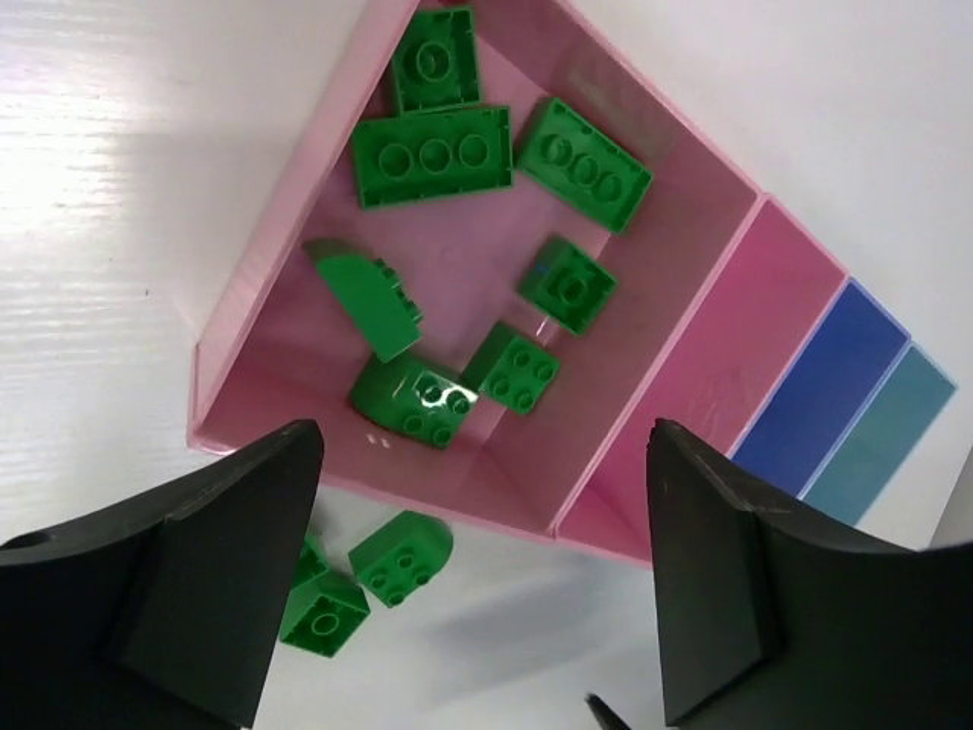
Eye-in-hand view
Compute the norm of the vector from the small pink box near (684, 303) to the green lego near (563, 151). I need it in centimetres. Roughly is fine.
8 cm

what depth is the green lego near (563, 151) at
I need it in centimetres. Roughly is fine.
25 cm

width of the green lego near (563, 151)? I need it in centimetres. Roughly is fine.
3 cm

